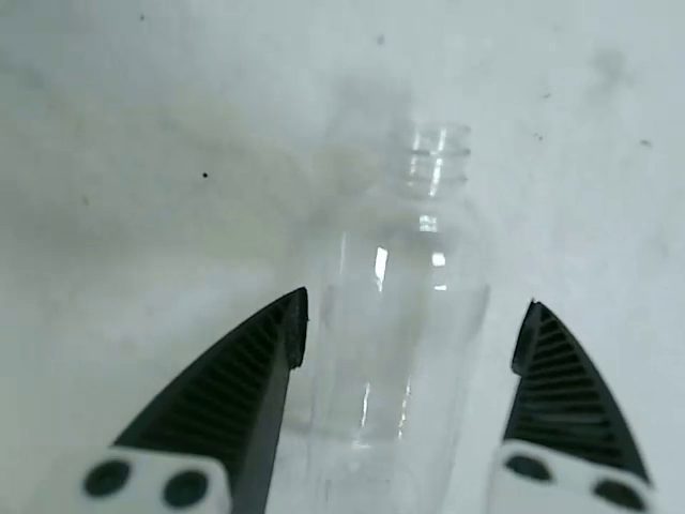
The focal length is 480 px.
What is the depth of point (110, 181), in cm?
13.1
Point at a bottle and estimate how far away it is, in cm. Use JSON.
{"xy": [408, 289], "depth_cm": 14.4}
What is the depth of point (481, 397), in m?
0.16
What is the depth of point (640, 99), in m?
0.14
